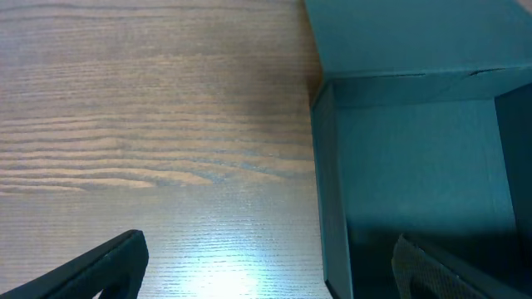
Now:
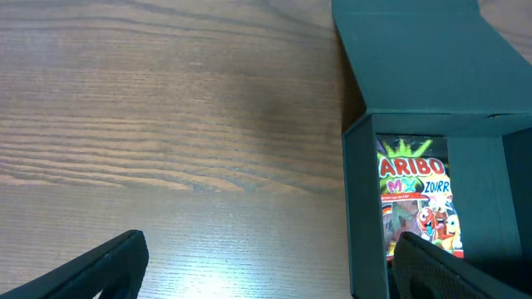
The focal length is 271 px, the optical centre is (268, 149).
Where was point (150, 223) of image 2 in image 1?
[114, 226]
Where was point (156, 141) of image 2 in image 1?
[112, 137]
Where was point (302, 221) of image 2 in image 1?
[278, 210]
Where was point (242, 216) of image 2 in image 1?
[211, 210]
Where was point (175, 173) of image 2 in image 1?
[136, 170]
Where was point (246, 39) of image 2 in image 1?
[201, 13]
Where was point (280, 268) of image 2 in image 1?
[257, 262]
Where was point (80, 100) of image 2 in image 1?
[26, 101]
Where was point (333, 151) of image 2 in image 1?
[306, 130]
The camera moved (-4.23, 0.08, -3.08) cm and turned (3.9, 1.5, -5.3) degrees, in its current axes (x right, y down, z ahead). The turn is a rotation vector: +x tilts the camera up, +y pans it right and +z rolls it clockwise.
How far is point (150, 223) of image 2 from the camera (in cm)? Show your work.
In image 1: (114, 226)
Lens distortion: small
With the camera's turn undone = (114, 226) rotated by (-3.9, -1.5, 5.3) degrees = (94, 232)
Parallax in x = 94 - 150 = -56 px
Pixels from centre = 94 - 268 = -174 px
Depth = (focal length * move right - pixels from centre * move ahead) / parallax = (271 * (-4.23) - (-174) * (-3.08)) / (-56) = (-1146.33 - 535.92) / (-56) = -1682.25 / (-56) = 30.0 cm
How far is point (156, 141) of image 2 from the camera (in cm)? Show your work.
In image 1: (112, 137)
Lens distortion: small
With the camera's turn undone = (112, 137) rotated by (-3.9, -1.5, 5.3) degrees = (104, 141)
Parallax in x = 104 - 156 = -52 px
Pixels from centre = 104 - 268 = -164 px
Depth = (focal length * move right - pixels from centre * move ahead) / parallax = (271 * (-4.23) - (-164) * (-3.08)) / (-52) = (-1146.33 - 505.12) / (-52) = -1651.45 / (-52) = 31.8 cm
